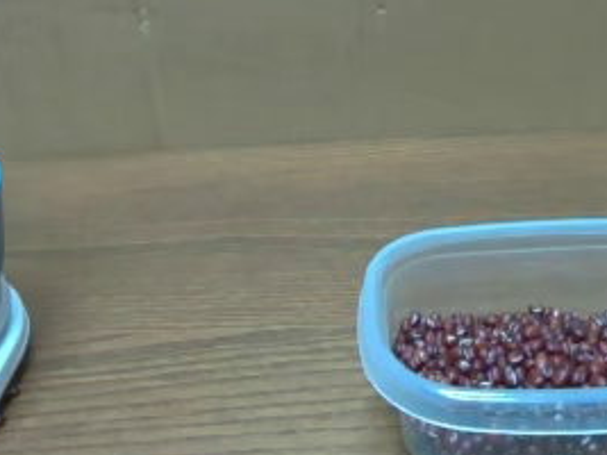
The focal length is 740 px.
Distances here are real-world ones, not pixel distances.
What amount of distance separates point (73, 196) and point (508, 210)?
32.7 cm

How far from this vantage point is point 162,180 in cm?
59.0

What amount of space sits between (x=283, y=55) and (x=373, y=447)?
1.163 feet

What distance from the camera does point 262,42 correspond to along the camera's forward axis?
59.0 cm

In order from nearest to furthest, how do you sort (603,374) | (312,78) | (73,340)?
1. (603,374)
2. (73,340)
3. (312,78)

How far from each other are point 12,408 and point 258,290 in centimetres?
14.7

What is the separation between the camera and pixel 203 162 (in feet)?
2.01

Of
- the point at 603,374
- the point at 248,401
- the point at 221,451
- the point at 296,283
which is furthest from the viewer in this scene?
the point at 296,283

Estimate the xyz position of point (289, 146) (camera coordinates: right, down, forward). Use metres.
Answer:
(-0.011, -0.070, 0.627)

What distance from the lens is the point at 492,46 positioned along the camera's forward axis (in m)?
0.58

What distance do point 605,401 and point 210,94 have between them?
0.44 m

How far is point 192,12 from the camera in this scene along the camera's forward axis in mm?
582

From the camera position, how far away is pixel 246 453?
0.34 meters

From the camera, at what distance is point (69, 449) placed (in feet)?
1.16

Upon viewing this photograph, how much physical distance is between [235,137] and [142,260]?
0.18 m

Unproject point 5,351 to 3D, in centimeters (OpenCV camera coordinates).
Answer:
(-15.0, 6.2, 38.1)

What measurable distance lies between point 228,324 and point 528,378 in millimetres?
182

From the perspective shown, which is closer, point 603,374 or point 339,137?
point 603,374

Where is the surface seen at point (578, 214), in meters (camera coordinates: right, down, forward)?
(0.185, -0.009, 0.491)

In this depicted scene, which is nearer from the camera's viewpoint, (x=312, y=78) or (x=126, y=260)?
(x=126, y=260)

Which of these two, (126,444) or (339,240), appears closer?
(126,444)

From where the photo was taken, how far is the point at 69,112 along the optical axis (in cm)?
63.5

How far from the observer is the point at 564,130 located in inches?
24.00
